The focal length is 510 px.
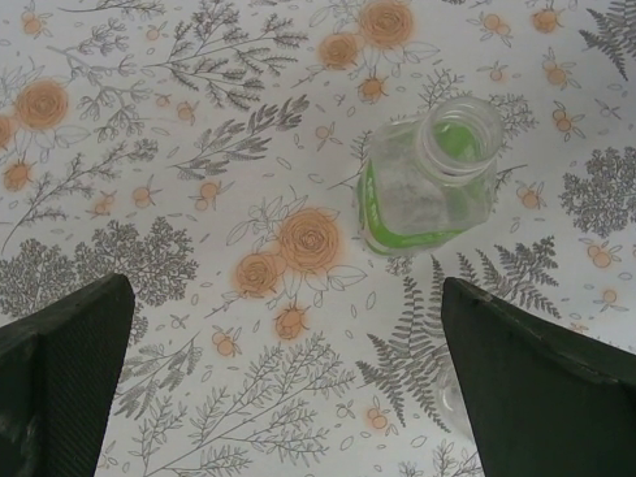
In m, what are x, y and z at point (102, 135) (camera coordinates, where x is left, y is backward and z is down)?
(0.156, -0.354, -0.074)

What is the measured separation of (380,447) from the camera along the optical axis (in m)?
0.329

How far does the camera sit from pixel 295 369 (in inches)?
13.16

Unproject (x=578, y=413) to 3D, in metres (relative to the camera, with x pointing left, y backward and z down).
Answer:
(-0.041, -0.084, 0.028)

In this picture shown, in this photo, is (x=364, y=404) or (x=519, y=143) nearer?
(x=364, y=404)

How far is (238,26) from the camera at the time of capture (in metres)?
0.371

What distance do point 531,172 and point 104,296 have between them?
316 millimetres

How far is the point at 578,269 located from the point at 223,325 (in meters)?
0.239

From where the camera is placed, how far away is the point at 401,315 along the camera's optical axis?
1.123 ft

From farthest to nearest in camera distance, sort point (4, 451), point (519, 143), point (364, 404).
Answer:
point (519, 143) > point (364, 404) > point (4, 451)

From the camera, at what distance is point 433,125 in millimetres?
198

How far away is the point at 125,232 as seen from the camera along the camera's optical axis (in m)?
0.344

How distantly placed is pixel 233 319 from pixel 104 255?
100 millimetres

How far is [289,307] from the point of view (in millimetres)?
340

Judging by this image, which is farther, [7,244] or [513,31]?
[513,31]

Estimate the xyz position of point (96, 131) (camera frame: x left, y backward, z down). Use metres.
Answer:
(0.160, -0.355, -0.077)

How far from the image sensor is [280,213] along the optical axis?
0.350 metres

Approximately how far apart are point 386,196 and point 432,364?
0.487ft

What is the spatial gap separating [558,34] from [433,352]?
0.815 ft

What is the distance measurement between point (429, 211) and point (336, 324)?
0.134m

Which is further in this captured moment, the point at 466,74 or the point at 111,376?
the point at 466,74

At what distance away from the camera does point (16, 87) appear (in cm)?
35.8

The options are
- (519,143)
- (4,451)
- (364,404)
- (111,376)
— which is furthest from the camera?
(519,143)
